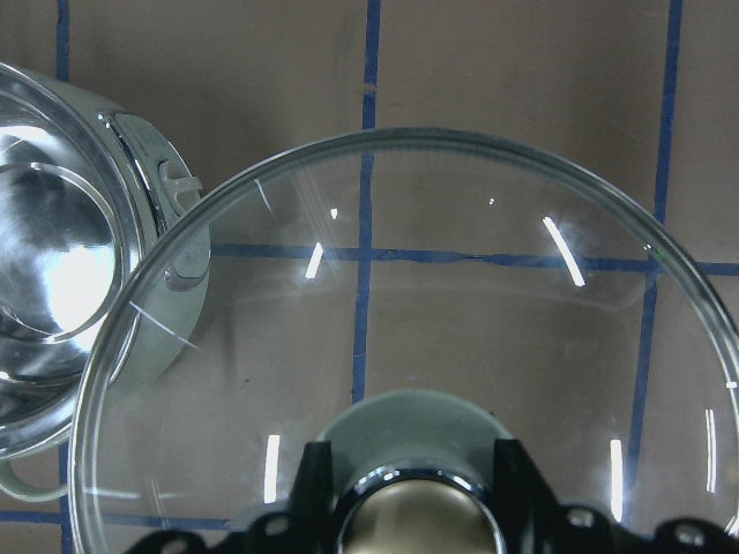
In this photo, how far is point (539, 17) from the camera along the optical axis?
0.414 m

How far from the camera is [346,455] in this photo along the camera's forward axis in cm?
14.6

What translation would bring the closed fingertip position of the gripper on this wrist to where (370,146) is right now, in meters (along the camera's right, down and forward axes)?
(-0.013, -0.108, 0.043)

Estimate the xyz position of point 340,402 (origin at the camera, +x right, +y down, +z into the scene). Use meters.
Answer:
(-0.029, 0.104, 0.430)

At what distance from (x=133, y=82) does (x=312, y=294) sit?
0.219 meters

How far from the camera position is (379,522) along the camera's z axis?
0.417ft

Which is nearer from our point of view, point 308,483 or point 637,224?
point 308,483

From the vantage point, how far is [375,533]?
126mm

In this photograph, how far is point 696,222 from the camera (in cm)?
43.1

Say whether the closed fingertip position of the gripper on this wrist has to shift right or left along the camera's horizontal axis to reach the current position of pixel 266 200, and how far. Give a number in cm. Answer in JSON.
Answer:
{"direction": "left", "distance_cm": 5.4}

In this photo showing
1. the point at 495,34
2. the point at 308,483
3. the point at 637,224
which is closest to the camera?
the point at 308,483

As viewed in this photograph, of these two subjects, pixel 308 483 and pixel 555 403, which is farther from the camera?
pixel 555 403

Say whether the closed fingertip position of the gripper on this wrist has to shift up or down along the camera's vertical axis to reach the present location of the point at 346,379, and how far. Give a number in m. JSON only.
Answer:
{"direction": "down", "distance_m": 0.026}

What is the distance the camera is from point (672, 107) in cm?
42.1

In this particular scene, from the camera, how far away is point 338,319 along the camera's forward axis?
42.9 cm

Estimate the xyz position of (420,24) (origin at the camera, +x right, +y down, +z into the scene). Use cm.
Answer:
(3.4, -19.4, 41.5)

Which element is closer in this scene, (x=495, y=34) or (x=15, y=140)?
(x=15, y=140)

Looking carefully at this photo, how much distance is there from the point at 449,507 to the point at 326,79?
1.188ft

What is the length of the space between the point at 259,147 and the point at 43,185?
0.157 metres

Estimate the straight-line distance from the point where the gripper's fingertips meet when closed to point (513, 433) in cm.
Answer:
29.7

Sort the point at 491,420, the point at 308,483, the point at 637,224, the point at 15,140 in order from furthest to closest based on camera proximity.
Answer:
the point at 15,140, the point at 637,224, the point at 491,420, the point at 308,483

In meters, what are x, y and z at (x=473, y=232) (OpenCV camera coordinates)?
(0.074, -0.031, 0.404)

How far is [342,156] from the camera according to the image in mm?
205

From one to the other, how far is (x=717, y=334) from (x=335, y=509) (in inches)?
5.91

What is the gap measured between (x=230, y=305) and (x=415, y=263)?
0.145 m

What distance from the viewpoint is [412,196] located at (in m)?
0.371

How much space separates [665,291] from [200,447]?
37.4 centimetres
